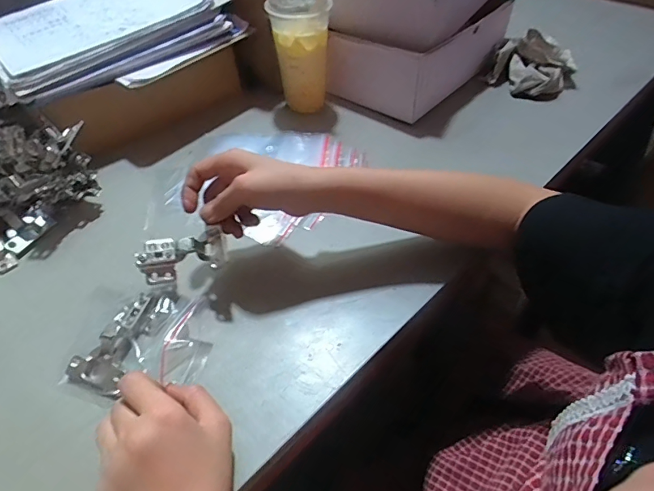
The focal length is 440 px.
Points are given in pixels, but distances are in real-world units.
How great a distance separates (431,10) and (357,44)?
110 millimetres

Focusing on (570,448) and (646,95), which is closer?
(570,448)

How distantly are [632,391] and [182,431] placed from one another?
0.960ft

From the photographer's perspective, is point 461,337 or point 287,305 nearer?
point 287,305

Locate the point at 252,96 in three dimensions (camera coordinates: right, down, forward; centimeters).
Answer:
(-12.6, -25.2, 74.8)

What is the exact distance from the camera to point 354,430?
0.666 metres

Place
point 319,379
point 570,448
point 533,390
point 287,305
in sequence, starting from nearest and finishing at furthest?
1. point 570,448
2. point 319,379
3. point 287,305
4. point 533,390

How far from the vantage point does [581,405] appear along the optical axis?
0.290 m

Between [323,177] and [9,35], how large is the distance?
53.3 cm

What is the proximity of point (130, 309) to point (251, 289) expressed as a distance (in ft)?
0.397

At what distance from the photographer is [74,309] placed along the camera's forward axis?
0.461 m

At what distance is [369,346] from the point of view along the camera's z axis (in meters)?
0.424

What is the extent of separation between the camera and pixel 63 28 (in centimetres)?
62.8

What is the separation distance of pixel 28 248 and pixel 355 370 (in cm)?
40.7

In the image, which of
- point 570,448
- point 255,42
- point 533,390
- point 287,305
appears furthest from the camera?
point 255,42

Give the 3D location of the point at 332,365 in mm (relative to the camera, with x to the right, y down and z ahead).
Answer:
(5, 112, 413)

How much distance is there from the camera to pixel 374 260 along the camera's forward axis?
514mm

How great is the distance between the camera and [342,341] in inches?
16.90

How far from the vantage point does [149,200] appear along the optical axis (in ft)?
1.907

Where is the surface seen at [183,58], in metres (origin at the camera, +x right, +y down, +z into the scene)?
(-0.201, -0.262, 0.622)

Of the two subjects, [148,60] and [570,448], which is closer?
[570,448]

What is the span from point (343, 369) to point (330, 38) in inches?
19.69

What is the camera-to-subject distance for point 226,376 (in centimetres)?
41.0
